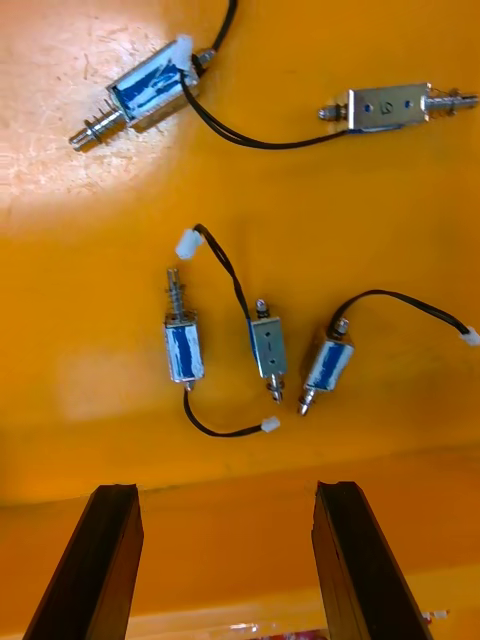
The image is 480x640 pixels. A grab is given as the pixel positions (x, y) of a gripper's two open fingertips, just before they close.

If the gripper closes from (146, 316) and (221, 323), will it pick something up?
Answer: Yes

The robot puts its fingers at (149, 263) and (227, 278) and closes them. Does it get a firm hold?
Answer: No

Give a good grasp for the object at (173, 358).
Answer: [[141, 323], [222, 317]]

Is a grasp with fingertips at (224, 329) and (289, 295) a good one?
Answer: Yes

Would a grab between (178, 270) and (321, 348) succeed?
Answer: No

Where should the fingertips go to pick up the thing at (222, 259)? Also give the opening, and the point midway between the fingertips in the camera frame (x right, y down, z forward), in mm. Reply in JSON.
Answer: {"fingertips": [[220, 324], [295, 295]], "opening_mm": 37, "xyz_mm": [13, 0, 183]}

